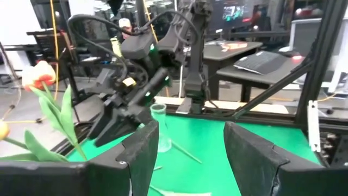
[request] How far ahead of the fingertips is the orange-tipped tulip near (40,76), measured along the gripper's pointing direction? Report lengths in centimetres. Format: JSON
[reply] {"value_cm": 18.3}
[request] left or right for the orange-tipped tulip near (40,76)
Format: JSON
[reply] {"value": "left"}
